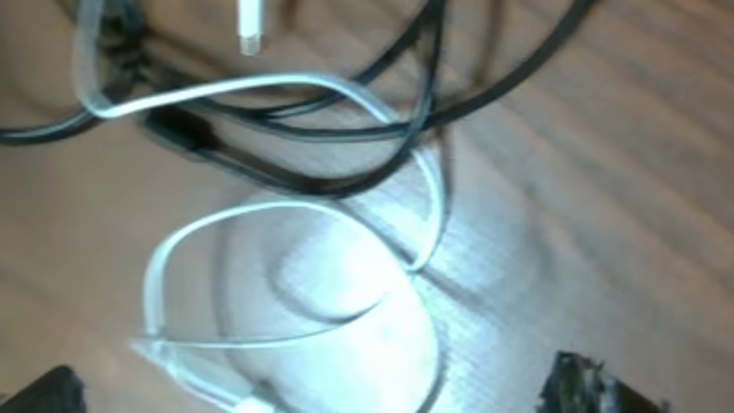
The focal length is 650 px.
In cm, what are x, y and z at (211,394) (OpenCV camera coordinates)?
(-7.6, 9.1, 30.7)

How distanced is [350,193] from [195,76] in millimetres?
82

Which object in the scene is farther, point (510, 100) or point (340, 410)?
point (340, 410)

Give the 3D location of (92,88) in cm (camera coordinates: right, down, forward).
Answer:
(-12.8, -5.5, 28.6)

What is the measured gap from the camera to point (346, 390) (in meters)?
0.273

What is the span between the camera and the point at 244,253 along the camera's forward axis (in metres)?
0.275

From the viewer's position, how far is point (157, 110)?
273 millimetres

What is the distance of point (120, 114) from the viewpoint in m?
0.278

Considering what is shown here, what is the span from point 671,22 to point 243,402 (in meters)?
0.227

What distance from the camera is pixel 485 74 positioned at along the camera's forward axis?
21.5cm

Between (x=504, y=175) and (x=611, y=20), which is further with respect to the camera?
(x=504, y=175)

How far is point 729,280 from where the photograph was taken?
0.204 meters

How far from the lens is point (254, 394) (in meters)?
0.296

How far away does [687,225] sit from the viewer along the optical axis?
8.03 inches

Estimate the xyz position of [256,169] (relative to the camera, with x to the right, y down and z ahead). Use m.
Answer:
(-0.046, -0.015, 0.261)

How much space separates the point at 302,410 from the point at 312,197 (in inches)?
3.90

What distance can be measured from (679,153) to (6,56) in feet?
0.978

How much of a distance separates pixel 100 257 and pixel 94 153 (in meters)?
0.054

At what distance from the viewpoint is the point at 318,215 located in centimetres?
25.5

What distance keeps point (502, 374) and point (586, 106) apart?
10.0cm

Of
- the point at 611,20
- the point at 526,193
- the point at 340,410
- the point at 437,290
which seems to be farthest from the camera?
the point at 340,410

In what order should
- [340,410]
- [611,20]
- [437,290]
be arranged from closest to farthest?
[611,20] → [437,290] → [340,410]

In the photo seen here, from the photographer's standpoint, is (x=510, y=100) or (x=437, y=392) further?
(x=437, y=392)
